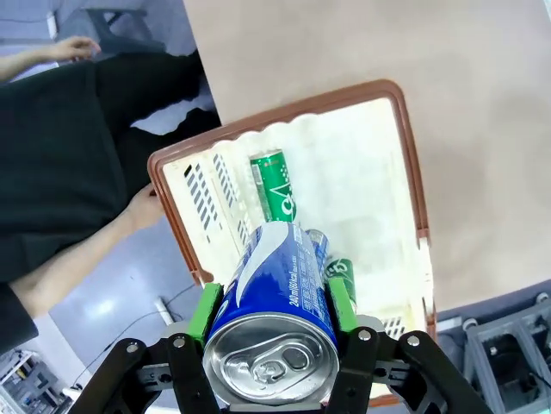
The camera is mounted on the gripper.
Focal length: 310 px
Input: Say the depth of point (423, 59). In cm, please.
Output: 38 centimeters
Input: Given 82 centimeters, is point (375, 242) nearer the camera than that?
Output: Yes
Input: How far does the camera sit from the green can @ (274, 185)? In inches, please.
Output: 17 inches
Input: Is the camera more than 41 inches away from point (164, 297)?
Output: Yes
